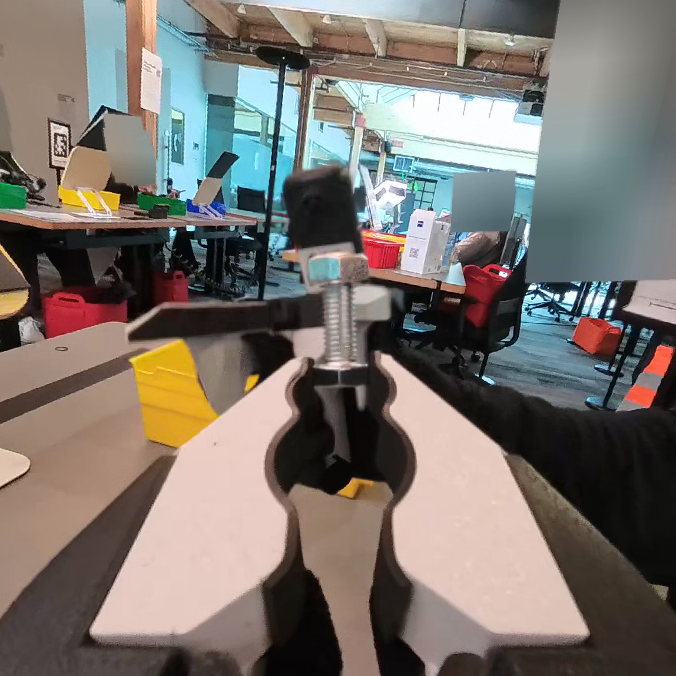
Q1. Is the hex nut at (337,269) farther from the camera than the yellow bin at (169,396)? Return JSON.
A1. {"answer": false}

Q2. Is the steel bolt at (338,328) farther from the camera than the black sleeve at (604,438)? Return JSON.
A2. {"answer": false}

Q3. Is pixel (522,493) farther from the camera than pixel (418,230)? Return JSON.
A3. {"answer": false}

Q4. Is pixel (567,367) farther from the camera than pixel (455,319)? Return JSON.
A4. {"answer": true}

